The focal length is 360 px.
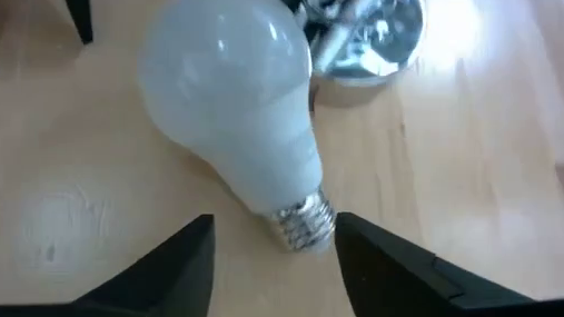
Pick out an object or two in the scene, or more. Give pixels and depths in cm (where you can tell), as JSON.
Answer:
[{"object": "socket", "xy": [369, 23], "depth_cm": 17.0}, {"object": "glass globe", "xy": [226, 60]}]

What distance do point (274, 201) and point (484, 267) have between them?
121 millimetres

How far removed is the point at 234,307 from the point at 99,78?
0.106 m

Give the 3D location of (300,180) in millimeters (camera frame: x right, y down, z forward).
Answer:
(6, 8, 126)

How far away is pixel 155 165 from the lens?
0.142 meters

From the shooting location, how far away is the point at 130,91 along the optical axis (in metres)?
0.146

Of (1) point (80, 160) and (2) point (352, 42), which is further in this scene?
(2) point (352, 42)

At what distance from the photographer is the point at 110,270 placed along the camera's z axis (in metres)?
0.126

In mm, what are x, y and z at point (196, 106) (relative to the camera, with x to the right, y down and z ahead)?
(-26, -15, 107)

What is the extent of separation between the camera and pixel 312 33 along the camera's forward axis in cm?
16.4

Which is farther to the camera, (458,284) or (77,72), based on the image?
(77,72)

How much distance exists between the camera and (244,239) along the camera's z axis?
14.6cm

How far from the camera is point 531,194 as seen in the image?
0.672 ft

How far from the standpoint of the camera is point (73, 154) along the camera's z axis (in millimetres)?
132

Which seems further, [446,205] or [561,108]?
[561,108]

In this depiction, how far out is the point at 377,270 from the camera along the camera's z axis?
0.083 m

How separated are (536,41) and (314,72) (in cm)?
16.4

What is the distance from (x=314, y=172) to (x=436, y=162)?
88 mm
